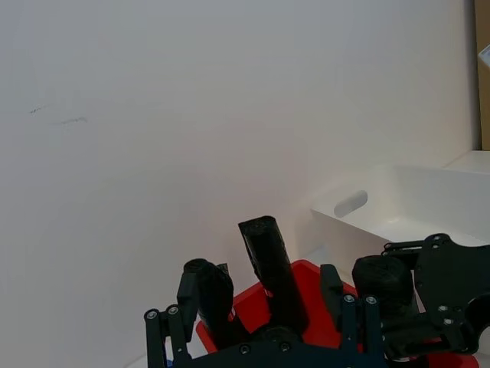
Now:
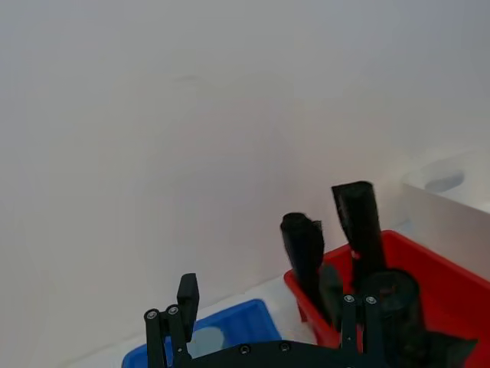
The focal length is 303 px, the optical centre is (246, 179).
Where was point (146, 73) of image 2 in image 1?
[19, 117]
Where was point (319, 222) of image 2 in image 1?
[225, 265]
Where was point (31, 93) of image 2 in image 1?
out of view
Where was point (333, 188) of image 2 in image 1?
[240, 225]
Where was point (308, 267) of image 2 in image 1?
[216, 316]
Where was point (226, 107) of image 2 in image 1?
[121, 149]
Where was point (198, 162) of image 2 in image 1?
[93, 211]
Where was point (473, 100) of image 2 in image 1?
[366, 125]
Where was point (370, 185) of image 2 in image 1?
[274, 219]
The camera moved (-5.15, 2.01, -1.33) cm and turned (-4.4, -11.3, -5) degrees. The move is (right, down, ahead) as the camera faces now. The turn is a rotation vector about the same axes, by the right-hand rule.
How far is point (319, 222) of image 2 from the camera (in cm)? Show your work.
Same point in image 1: (225, 265)
Lens distortion: small
Without the rotation = (225, 265) rotated by (4.4, 11.3, 5) degrees = (278, 241)
Shift in x = 278 - 319 = -41 px
Pixels from centre = 278 - 246 = 32 px
Depth = (focal length * move right - pixels from centre * move ahead) / shift = (303 * (-5.15) - 32 * (-1.33)) / (-41) = (-1560.45 - (-42.56)) / (-41) = -1517.89 / (-41) = 37.0 cm
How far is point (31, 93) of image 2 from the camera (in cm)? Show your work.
Same point in image 1: out of view, so can't triangulate
Estimated depth ≈ 36.9 cm
